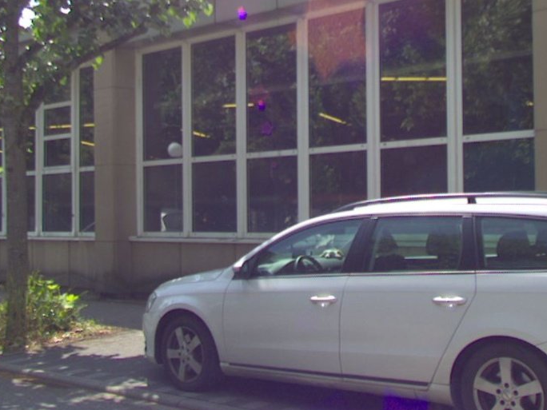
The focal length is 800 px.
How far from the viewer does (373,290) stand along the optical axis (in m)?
5.27

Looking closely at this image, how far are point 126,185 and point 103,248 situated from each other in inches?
42.6

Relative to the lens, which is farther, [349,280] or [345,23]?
[345,23]

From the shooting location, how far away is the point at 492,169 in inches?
406

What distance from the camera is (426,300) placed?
5015 mm

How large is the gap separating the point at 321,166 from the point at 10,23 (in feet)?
14.2

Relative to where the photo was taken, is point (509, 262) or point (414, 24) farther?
point (414, 24)

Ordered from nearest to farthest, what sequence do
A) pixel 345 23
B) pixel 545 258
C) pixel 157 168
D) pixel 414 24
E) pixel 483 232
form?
pixel 545 258 → pixel 483 232 → pixel 157 168 → pixel 345 23 → pixel 414 24

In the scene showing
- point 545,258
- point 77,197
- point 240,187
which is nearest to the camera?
point 545,258

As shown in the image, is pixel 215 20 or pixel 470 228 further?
pixel 215 20

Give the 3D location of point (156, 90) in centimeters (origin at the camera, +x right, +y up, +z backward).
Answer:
(-196, 186, -1332)

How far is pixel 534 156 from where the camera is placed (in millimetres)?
9979

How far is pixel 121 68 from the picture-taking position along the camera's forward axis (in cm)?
1311

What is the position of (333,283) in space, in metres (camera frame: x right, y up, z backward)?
(0.42, -0.52, -5.47)

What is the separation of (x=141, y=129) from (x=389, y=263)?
341 inches

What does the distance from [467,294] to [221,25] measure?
8083mm

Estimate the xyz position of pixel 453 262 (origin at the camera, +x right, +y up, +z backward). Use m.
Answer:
(1.11, -0.34, -4.90)

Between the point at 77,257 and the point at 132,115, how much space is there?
278cm

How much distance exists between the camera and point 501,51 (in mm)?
11550

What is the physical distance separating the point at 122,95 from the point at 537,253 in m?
9.51

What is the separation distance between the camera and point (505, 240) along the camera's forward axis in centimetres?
497

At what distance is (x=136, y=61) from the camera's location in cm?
1330

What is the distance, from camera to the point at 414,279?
5.13 m
